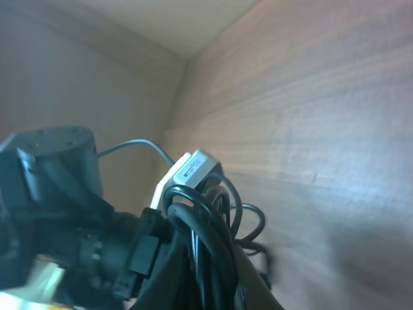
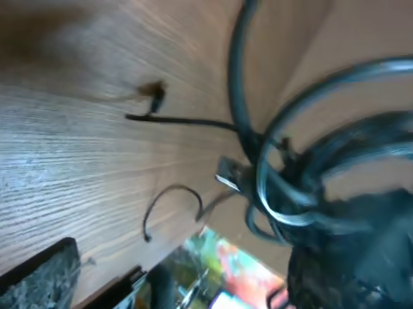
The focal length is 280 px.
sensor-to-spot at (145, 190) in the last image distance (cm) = 32.2
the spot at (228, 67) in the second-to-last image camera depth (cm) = 65.6
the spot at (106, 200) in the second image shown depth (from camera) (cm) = 25.7
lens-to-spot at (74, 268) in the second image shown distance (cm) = 8.9
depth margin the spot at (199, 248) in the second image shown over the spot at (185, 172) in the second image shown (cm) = 191.3
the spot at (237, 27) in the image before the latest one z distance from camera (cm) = 68.4
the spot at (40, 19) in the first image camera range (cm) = 84.1
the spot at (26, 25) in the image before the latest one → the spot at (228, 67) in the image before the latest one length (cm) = 64.0
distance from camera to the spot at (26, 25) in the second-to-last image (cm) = 83.0
